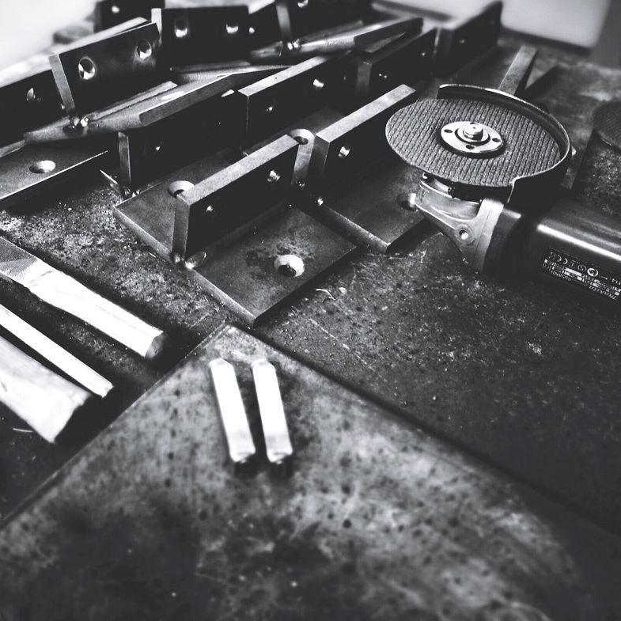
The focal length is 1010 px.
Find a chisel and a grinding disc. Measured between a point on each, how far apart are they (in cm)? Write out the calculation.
Chisel: at (14, 263), depth ≈ 70.0 cm
Grinding disc: at (471, 168), depth ≈ 69.3 cm
Difference across the image ≈ 32.3 cm
Depth difference = 70.0 - 69.3 = 0.7 cm
Straight-line distance = √(difference across the image² + depth difference²) = √(32.3² + 0.7²) = 32.3 cm
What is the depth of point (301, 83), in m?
0.823
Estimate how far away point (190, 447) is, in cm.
59.4
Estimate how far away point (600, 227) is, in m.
0.671
